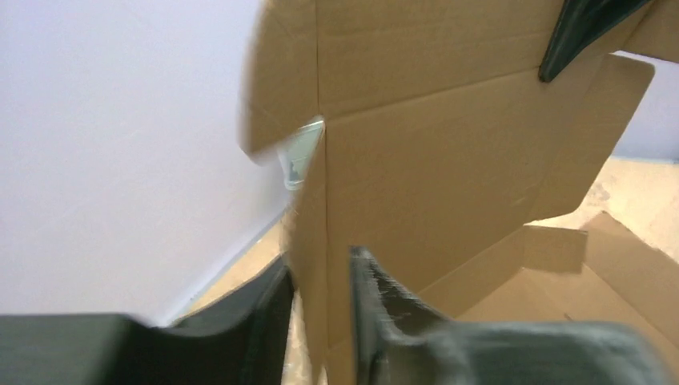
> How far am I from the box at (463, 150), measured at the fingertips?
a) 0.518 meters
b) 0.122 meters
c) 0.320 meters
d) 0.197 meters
b)
